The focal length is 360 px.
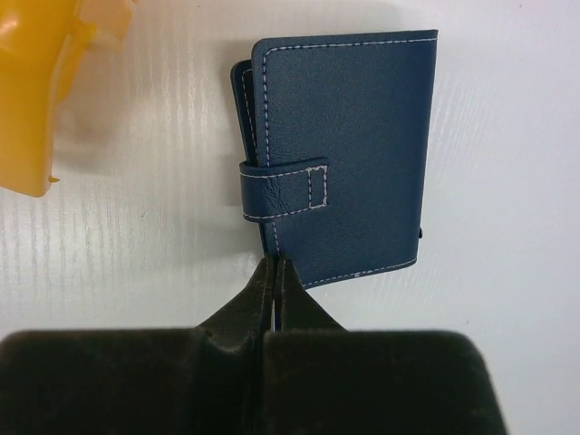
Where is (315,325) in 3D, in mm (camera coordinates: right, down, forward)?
(5, 24, 80)

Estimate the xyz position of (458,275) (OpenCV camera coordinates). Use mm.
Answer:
(97, 33, 207)

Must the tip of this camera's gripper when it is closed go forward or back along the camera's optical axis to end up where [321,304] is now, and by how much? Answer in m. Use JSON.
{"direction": "forward", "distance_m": 0.036}

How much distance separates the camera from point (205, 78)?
132mm

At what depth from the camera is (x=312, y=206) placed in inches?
5.47

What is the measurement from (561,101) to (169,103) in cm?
19.6

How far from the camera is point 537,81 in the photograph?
0.177 meters

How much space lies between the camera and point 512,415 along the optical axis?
0.917ft

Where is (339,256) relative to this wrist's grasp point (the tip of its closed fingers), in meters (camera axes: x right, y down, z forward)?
(0.026, -0.004, 0.003)

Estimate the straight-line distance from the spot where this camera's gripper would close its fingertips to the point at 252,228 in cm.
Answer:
2.2

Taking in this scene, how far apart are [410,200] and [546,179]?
108 mm

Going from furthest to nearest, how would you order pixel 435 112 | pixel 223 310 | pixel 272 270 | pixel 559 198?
pixel 559 198
pixel 435 112
pixel 272 270
pixel 223 310

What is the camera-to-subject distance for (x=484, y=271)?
0.698 feet

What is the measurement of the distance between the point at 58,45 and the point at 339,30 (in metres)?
0.106

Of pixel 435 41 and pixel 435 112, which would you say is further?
pixel 435 112

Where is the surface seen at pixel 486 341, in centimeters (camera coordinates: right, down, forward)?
(13.0, 8.2, 23.7)

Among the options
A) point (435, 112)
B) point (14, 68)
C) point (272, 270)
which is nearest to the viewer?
point (14, 68)

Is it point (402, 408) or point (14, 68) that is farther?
point (14, 68)

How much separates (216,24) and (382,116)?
70 millimetres

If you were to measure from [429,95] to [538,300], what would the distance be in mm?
184

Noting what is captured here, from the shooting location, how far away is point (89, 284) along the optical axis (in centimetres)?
14.6

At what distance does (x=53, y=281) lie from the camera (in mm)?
141

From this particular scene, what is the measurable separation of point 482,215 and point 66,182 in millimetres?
201

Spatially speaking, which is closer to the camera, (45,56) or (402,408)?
(402,408)

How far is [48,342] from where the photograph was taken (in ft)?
0.111

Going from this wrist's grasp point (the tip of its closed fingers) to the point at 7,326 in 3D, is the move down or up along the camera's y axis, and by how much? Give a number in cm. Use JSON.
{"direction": "down", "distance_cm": 2.4}

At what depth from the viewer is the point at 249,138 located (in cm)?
13.2
